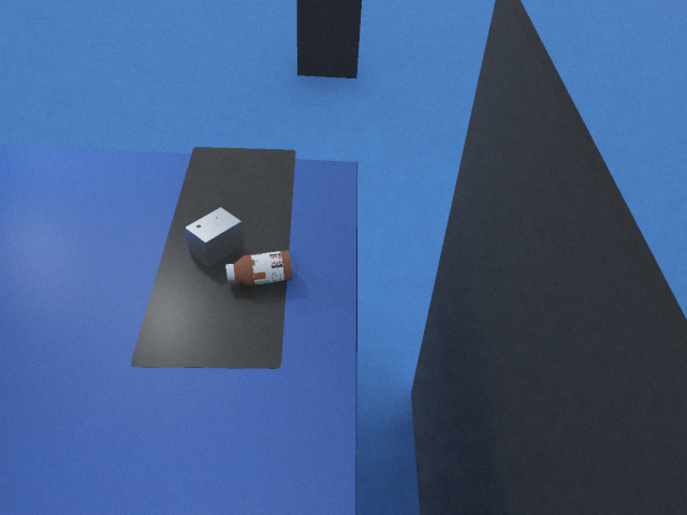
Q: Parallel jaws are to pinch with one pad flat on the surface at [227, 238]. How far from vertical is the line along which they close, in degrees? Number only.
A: 90
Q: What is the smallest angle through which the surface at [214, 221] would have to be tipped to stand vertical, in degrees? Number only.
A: 90
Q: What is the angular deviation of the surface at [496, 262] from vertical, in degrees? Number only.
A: 0
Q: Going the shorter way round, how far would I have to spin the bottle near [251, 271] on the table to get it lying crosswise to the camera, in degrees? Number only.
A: 13
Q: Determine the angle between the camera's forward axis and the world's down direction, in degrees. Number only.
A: 47
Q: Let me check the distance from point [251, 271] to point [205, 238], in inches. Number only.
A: 4
